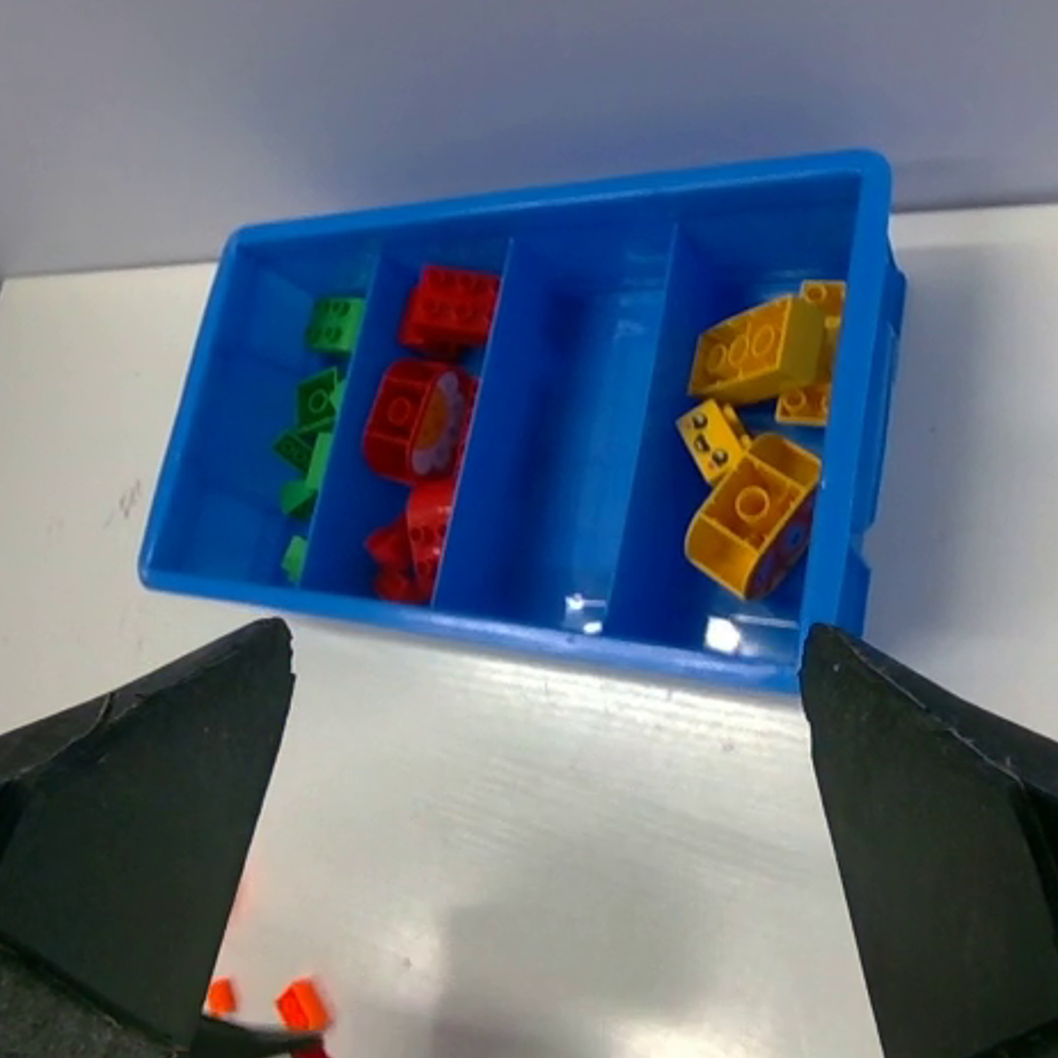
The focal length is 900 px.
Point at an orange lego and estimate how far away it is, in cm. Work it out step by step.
Position in the image: (747, 537)
Endpoints: (716, 581), (806, 451)
Apparent span = sqrt((806 - 716)^2 + (581 - 451)^2) = 158 px
Actual span: about 6.5 cm
Depth = focal length * actual span / apparent span = 900 * 6.5 / 158 = 37.0 cm
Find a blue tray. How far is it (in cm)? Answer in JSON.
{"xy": [580, 495], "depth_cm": 43.9}
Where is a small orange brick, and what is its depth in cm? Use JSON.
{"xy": [305, 1011], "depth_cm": 43.4}
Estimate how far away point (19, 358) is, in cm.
71.6
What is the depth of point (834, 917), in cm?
34.5
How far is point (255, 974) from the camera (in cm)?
46.3
